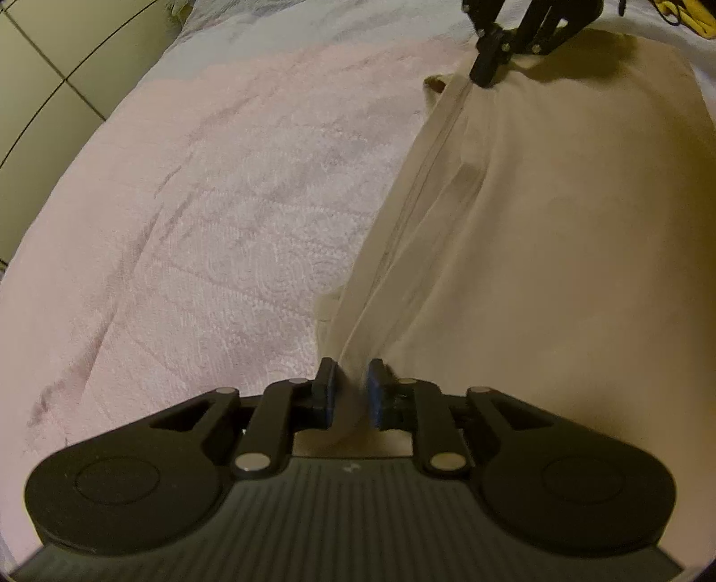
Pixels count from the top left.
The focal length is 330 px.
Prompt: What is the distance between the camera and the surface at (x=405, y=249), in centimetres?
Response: 16.7 cm

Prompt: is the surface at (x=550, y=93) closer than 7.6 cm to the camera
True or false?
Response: false

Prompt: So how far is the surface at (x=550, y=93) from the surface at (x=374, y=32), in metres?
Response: 0.213 m

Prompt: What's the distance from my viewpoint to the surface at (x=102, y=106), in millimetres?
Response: 1094 mm

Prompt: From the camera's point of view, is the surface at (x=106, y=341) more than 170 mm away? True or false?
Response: true

